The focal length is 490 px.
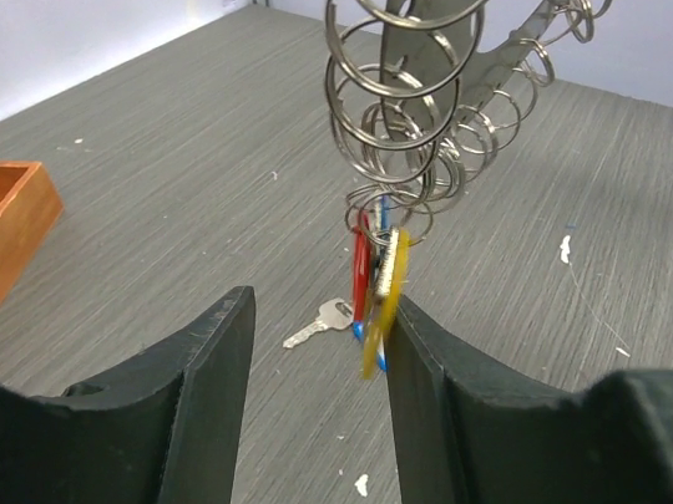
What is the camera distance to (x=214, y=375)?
9.5cm

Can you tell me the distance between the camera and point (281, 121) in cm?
50.3

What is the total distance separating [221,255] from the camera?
36.8 cm

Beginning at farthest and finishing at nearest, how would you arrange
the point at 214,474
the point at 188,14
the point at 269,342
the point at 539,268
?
the point at 188,14, the point at 539,268, the point at 269,342, the point at 214,474

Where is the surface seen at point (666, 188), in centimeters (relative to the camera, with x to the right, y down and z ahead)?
(28.6, -5.5, 42.5)

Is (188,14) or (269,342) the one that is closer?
(269,342)

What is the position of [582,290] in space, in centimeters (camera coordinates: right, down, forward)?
(17.2, 2.7, 34.5)

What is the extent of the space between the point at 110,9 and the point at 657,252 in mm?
649

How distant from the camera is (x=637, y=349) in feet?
1.021

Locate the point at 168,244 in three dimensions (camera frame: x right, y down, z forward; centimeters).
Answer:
(-13.0, -0.6, 37.6)

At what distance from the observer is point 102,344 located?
12.31 inches

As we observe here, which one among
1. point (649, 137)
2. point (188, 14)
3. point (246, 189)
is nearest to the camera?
point (246, 189)

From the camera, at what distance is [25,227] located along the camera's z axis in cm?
35.7

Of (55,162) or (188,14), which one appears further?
(188,14)

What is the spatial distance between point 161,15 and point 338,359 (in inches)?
23.05

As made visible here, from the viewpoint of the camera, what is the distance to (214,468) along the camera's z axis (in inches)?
3.80

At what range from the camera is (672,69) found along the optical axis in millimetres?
556

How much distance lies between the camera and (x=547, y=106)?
0.525 meters

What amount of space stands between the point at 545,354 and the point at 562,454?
28.7cm

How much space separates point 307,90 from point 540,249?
12.45 inches

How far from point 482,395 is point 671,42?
0.641m

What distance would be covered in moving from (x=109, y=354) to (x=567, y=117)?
48.2cm
